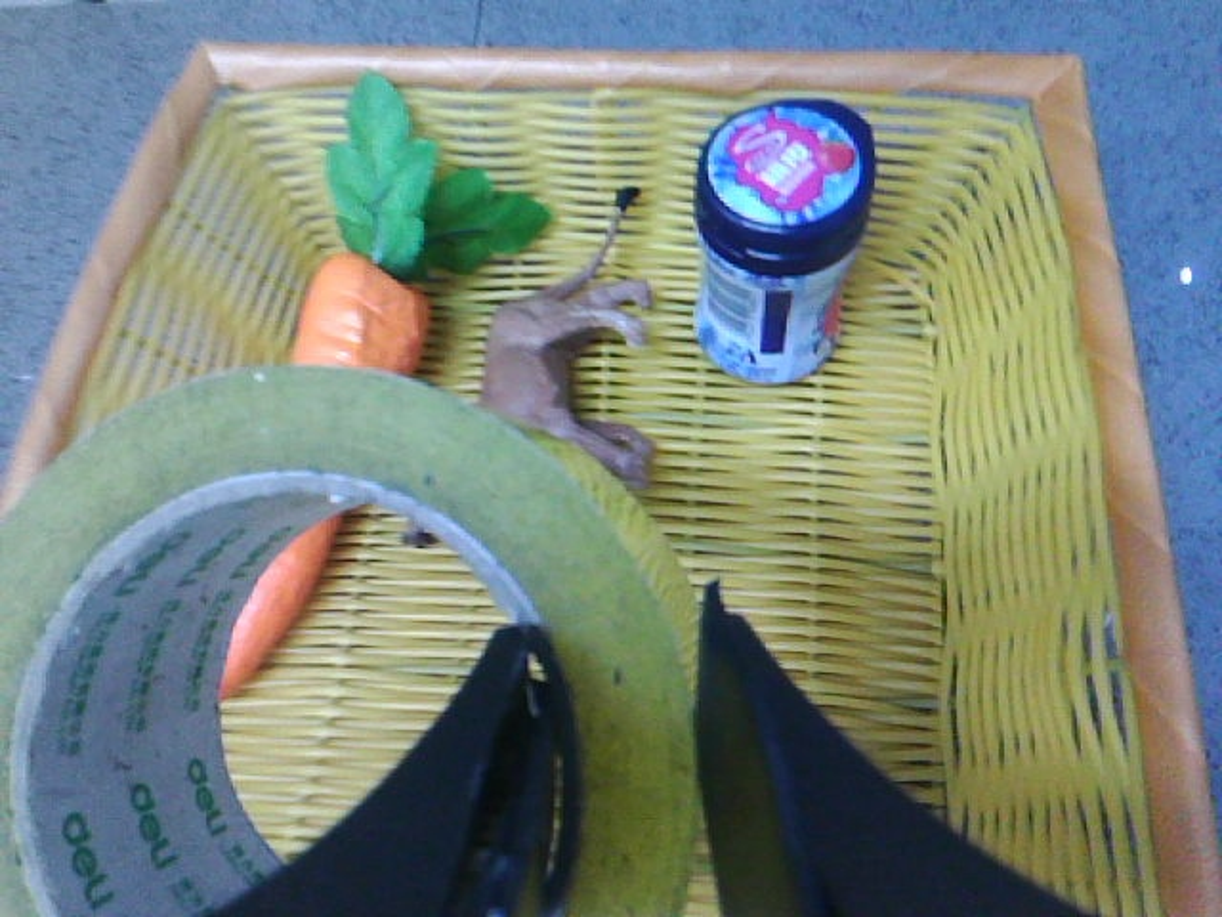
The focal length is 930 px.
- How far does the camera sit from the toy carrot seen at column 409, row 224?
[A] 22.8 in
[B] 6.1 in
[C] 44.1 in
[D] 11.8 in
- [D] 11.8 in
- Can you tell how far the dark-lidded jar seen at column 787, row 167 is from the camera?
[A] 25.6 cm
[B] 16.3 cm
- [A] 25.6 cm
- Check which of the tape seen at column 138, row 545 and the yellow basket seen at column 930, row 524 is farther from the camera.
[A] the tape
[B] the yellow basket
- [B] the yellow basket
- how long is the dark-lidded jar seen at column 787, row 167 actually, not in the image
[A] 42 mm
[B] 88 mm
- [B] 88 mm
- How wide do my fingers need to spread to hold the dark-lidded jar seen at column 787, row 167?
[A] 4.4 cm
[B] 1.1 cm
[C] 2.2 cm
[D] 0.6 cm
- [A] 4.4 cm
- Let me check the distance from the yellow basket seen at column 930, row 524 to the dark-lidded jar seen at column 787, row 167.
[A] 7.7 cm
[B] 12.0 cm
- [B] 12.0 cm
